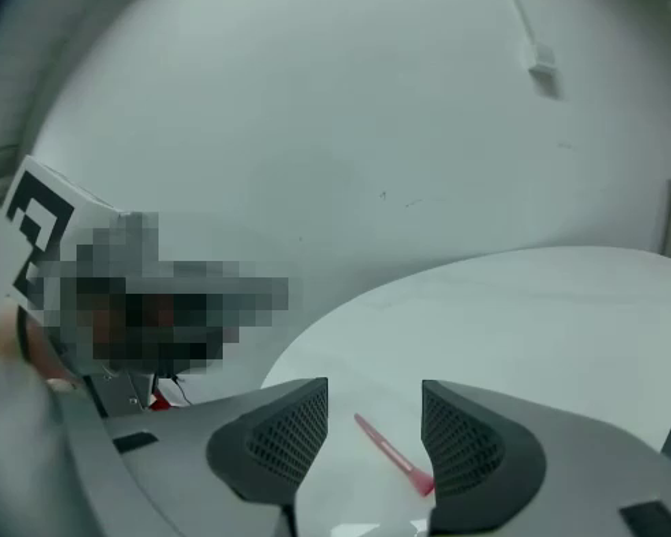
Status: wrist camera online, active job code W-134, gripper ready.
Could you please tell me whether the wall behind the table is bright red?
No, the wall is whitish.
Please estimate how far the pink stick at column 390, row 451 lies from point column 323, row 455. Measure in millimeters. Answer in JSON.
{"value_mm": 76}
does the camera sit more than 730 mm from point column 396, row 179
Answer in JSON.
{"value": false}
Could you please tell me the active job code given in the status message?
The active job code is W-134.
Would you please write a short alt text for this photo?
A gripper's two jaws reach towards a slender pink object on a round white table.
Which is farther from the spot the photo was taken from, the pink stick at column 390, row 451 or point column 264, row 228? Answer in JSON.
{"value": "point column 264, row 228"}
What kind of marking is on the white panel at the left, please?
A black-and-white square marker pattern
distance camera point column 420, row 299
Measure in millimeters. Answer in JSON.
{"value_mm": 421}
